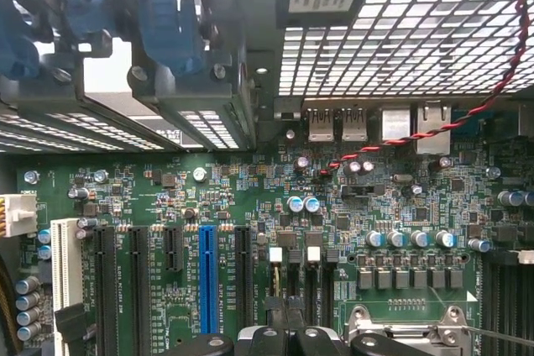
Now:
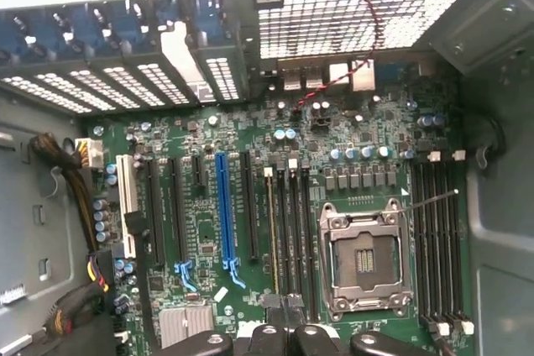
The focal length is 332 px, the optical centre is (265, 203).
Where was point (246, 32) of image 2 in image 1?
[258, 60]
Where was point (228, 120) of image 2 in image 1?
[222, 175]
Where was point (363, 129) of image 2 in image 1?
[418, 203]
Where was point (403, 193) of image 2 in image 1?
[469, 299]
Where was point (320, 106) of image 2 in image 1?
[360, 167]
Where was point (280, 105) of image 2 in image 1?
[301, 162]
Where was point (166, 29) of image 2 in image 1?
[93, 52]
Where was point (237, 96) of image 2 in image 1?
[236, 146]
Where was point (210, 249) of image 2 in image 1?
out of view
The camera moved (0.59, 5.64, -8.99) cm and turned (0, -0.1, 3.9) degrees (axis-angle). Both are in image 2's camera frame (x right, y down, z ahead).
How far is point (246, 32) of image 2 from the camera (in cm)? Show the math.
Match in image 1: (258, 60)
Lens distortion: small
Without the rotation = (258, 60) rotated by (0, 0.1, -3.9) degrees = (249, 61)
Disparity in y = 61 - 32 = 29 px
Pixels from centre = 61 - 203 = -142 px
Depth = (focal length · move down - pixels from centre · move ahead) / disparity = (332 · 5.64 - (-142) · (-8.99)) / 29 = (1872.48 - 1276.58) / 29 = 595.9 / 29 = 20.5 cm
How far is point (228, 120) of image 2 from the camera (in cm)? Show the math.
Match in image 1: (222, 175)
Lens distortion: small
Without the rotation = (222, 175) rotated by (0, 0.1, -3.9) degrees = (221, 178)
Disparity in y = 178 - 120 = 58 px
Pixels from centre = 178 - 203 = -25 px
Depth = (focal length · move down - pixels from centre · move ahead) / disparity = (332 · 5.64 - (-25) · (-8.99)) / 58 = (1872.48 - 224.75) / 58 = 1647.73 / 58 = 28.4 cm
